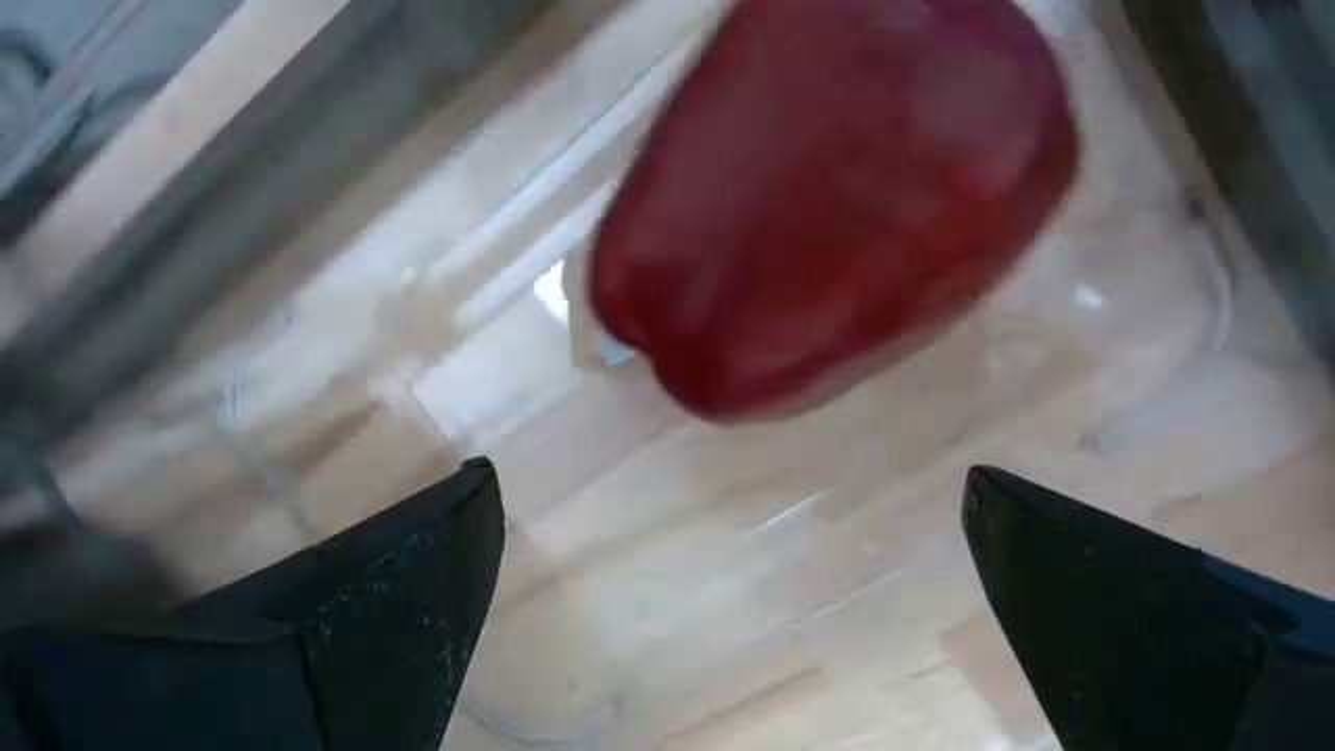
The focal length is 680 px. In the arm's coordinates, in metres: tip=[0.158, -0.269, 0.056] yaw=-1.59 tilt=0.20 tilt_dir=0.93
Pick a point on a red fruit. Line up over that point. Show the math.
Red fruit: at (835, 199)
Where the gripper would land: (753, 393)
Error right in the picture ≈ 0.014 m
Error up in the picture ≈ 0.046 m
Picture right, in the arm's axes = (cos(yaw), sin(yaw)) = (cos(-1.59), sin(-1.59)) = (-0.019, -1.000)
Picture up, in the arm's axes = (-sin(yaw), cos(yaw)) = (1.000, -0.019)
Move = error right * picture right + error up * picture up = 0.014 * (-0.019, -1.000) + 0.046 * (1.000, -0.019) = (0.046, -0.015) m
New position = tip + move = (0.158, -0.269) + (0.046, -0.015) = (0.204, -0.284) m
Distance to move = sqrt(0.046^2 + (-0.015)^2) = 0.048 m
Lined up already (within 0.02 m)? 0.048 >= 0.02, so no
